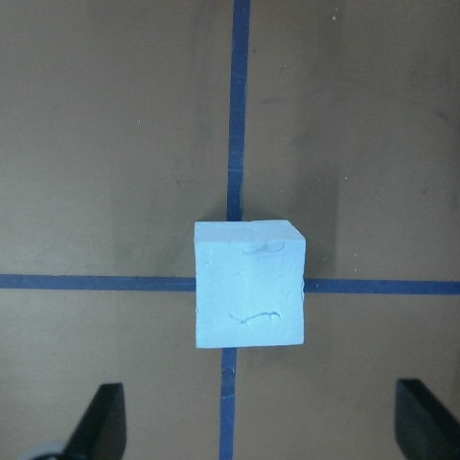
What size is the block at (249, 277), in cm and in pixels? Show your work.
Actual size ~ 7.4 cm
Endpoints: (249, 221), (251, 346)
Apparent size = sqrt((251 - 249)**2 + (346 - 221)**2) = 125 px
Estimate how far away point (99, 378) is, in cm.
31.1
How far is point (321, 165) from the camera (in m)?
0.285
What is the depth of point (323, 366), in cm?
31.6
